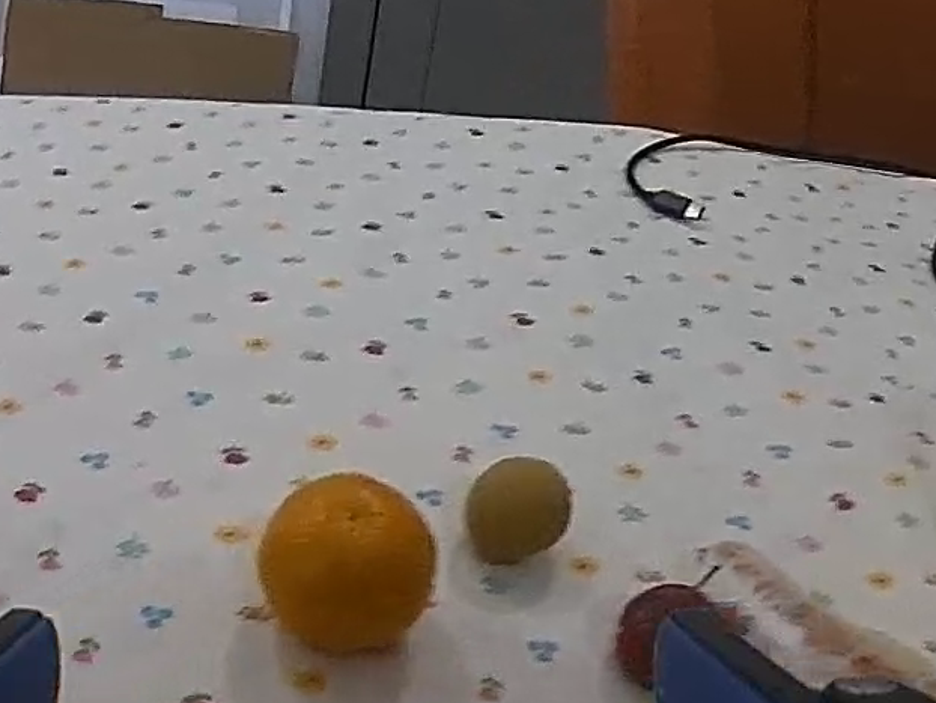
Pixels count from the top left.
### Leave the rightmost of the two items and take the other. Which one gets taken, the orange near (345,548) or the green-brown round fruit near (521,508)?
the orange

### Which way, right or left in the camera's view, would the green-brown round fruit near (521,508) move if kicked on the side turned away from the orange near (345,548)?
left

